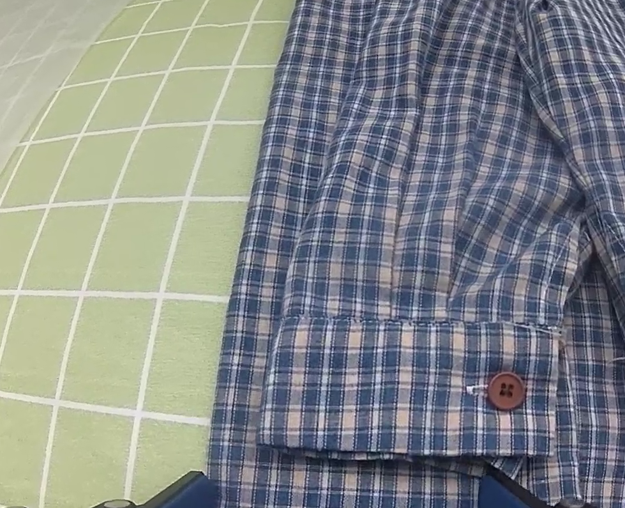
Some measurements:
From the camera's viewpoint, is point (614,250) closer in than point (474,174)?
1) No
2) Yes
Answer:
2
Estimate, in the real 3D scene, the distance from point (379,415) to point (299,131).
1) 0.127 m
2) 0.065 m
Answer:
1
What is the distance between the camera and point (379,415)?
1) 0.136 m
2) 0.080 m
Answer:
1
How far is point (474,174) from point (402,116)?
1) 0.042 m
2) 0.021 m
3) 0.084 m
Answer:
1
